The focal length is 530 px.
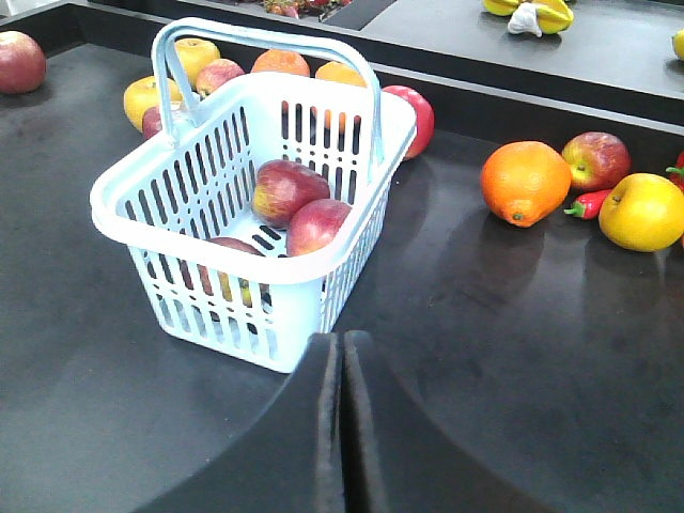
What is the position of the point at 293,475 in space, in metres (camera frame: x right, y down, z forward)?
(-0.006, 0.029, 0.065)

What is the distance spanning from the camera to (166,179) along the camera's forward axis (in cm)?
55.3

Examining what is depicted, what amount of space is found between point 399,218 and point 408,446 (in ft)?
1.81

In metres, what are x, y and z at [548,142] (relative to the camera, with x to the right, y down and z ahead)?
(0.278, -0.127, 0.716)

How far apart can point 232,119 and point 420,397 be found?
320 mm

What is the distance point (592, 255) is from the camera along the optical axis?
1.895 feet

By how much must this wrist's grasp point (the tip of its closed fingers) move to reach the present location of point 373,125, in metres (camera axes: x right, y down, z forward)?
(0.023, -0.111, 0.265)

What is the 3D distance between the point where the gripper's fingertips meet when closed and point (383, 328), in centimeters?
37.8

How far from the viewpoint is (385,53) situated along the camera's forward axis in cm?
86.0

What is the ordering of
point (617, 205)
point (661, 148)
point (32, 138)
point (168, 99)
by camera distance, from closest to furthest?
point (168, 99)
point (617, 205)
point (661, 148)
point (32, 138)

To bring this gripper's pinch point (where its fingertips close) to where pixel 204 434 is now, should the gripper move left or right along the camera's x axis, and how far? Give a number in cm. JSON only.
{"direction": "left", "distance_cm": 10.5}

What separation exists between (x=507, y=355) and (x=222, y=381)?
249 millimetres

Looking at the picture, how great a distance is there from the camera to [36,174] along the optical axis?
661 mm

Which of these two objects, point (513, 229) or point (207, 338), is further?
point (513, 229)

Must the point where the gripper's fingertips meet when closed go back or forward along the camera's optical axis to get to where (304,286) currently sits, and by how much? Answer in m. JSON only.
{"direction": "forward", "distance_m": 0.244}

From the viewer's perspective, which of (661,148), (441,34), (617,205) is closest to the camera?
(617,205)

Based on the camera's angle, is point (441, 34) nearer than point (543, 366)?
No

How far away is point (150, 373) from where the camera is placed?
448 millimetres

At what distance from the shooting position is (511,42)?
1034 millimetres

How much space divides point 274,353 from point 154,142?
0.20 metres

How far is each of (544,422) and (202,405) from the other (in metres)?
0.27

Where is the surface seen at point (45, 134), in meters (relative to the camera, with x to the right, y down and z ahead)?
(-0.410, -0.142, 0.738)

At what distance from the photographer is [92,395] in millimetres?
431

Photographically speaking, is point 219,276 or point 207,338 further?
point 207,338

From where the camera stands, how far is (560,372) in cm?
46.0

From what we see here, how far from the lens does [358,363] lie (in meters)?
0.10

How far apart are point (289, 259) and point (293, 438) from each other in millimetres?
267
